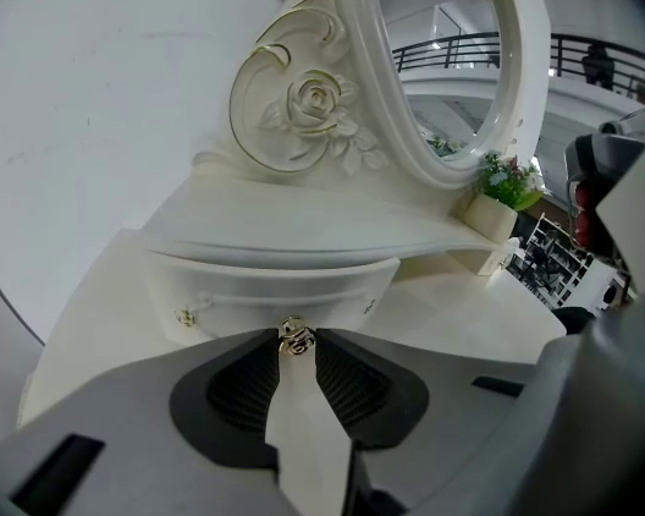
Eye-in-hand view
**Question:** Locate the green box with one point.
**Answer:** Not in view

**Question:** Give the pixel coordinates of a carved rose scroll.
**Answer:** (304,110)

